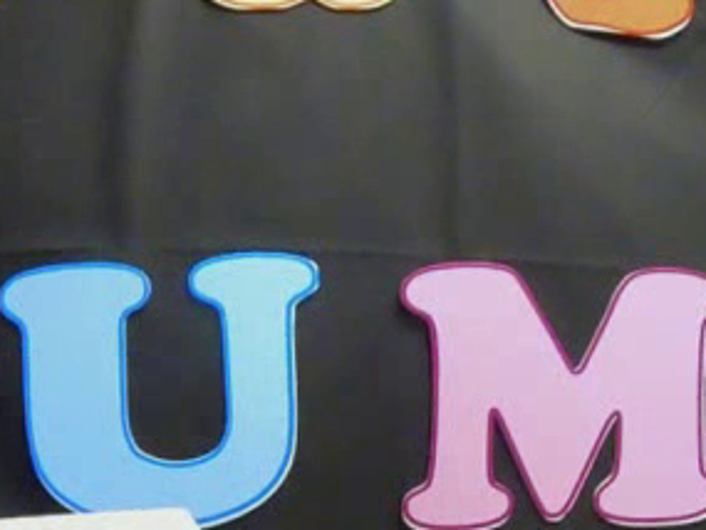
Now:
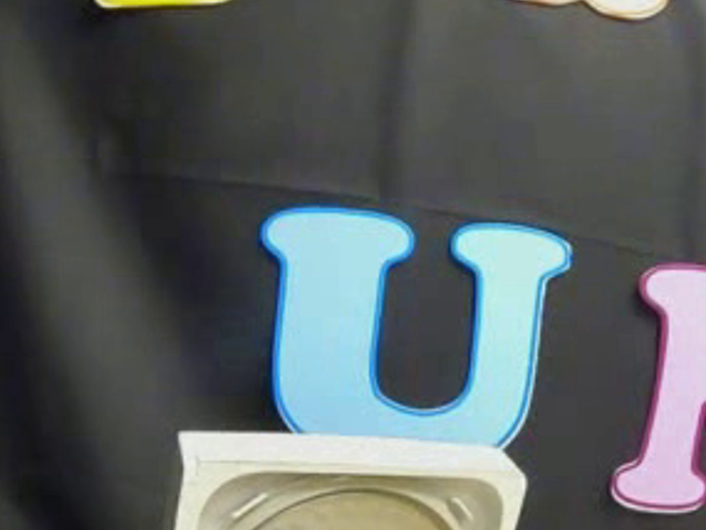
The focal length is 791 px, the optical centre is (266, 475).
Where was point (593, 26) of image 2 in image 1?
[327, 24]
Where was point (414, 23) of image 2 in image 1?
[136, 54]
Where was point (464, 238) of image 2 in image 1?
[202, 274]
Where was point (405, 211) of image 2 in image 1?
[139, 255]
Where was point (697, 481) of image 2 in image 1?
[498, 494]
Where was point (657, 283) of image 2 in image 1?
[420, 289]
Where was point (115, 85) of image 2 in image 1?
out of view
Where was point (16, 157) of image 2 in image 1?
out of view
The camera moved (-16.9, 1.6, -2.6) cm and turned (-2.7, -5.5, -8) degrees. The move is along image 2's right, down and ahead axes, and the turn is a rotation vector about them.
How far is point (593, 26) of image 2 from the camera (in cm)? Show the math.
Match in image 1: (327, 24)
Lens distortion: too large to triangulate
Depth ≈ 71.7 cm
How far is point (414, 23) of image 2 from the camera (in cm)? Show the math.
Match in image 1: (136, 54)
Lens distortion: too large to triangulate
Depth ≈ 75.5 cm
